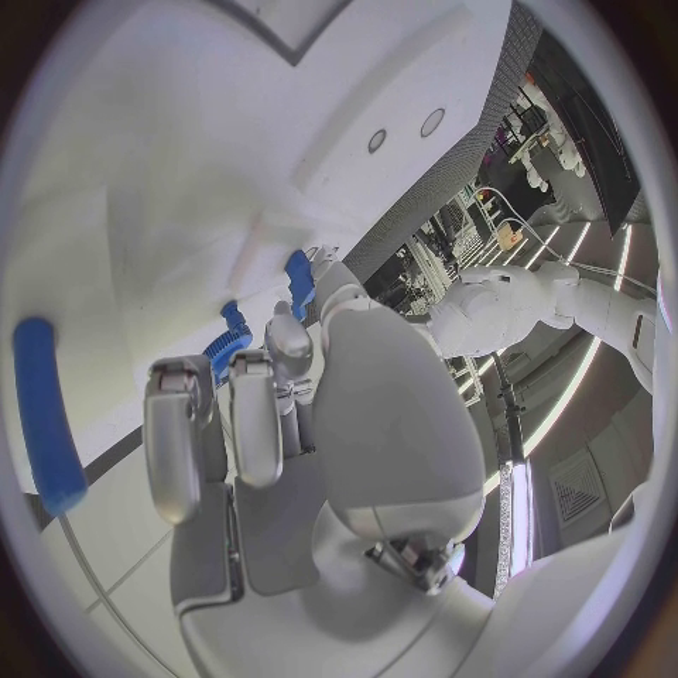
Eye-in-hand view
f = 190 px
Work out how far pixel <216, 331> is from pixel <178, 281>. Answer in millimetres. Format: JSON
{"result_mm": 79}

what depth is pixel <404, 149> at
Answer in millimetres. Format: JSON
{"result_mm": 103}

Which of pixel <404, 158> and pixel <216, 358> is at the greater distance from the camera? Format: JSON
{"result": "pixel <216, 358>"}

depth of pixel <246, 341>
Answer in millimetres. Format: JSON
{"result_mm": 179}

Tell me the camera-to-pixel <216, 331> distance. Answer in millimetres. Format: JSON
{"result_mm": 146}

